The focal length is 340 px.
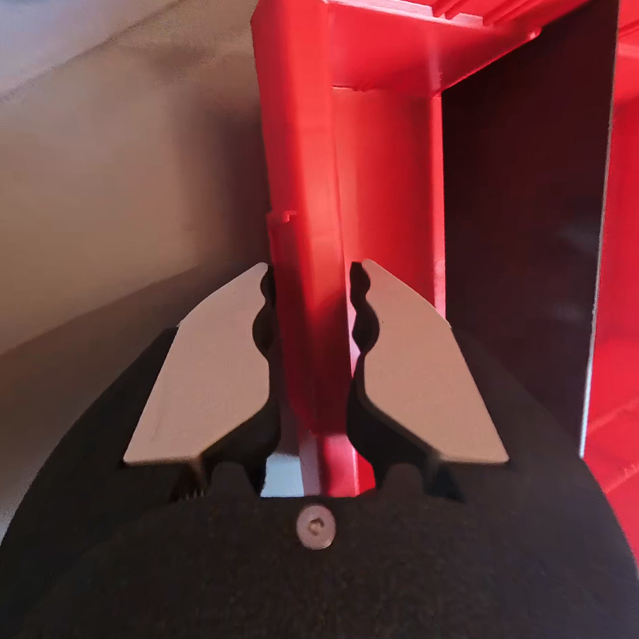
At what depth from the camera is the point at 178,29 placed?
0.124 meters

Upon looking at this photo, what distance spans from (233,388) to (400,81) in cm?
15.2

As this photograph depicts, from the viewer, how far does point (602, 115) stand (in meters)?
0.112

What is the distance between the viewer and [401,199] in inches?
6.74

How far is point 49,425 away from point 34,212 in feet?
0.269

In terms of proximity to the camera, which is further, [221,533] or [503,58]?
[503,58]

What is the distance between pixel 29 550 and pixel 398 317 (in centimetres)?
8.7

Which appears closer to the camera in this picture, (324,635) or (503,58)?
(324,635)

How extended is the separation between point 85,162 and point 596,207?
190 mm

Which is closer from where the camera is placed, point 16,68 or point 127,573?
point 127,573

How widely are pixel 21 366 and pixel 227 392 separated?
0.105m

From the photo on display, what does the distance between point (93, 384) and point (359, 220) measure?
0.137 metres

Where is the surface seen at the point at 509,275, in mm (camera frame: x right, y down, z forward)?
(88, -22, 154)

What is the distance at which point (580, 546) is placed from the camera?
5.5 cm

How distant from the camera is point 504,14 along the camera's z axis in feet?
0.359

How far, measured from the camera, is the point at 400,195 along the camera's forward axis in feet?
0.558

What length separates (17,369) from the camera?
128 mm

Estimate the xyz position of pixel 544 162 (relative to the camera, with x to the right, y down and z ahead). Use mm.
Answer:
(91, -64, 131)

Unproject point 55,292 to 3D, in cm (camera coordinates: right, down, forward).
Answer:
(-10.0, -1.2, 12.7)

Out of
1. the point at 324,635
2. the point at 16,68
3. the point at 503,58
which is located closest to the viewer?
the point at 324,635

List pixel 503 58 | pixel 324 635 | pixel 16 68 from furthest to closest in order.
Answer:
1. pixel 503 58
2. pixel 16 68
3. pixel 324 635

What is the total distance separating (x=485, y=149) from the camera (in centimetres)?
15.1

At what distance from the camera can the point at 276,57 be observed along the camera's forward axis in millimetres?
93
